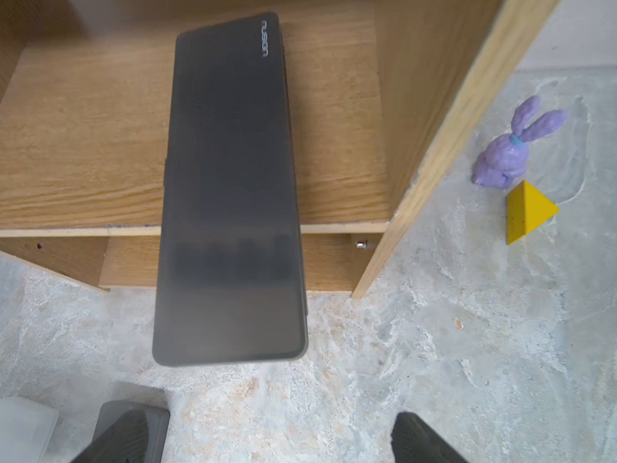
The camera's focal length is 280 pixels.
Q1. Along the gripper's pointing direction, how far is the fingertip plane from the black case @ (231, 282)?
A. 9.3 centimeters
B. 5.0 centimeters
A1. B

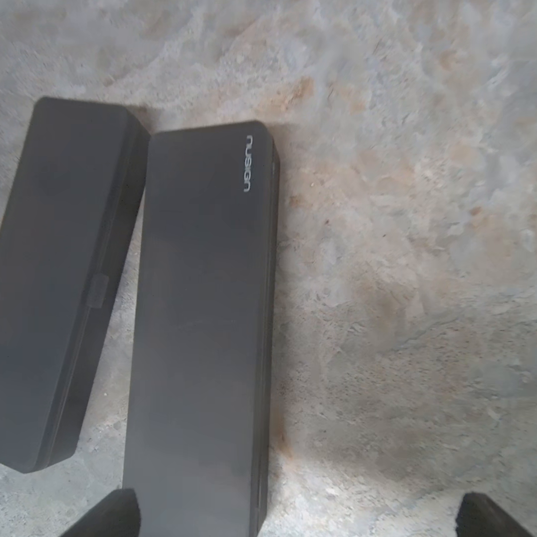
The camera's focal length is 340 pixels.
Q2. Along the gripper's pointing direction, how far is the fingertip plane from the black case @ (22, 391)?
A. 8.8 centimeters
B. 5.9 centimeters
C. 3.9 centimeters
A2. A

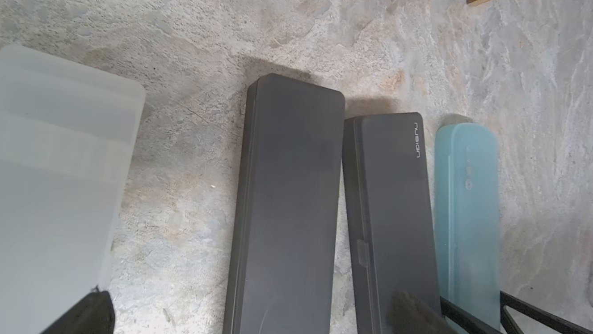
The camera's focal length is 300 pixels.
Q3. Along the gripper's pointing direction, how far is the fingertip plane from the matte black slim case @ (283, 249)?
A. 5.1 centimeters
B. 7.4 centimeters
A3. B

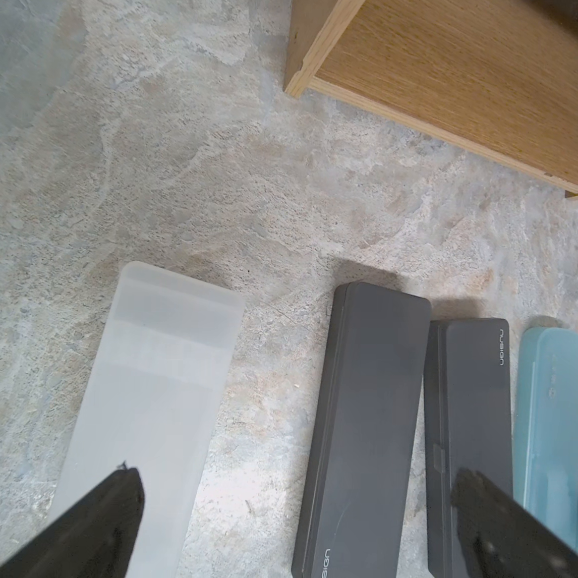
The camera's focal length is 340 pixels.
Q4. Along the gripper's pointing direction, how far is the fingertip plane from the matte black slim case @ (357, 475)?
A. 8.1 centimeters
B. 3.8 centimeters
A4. A

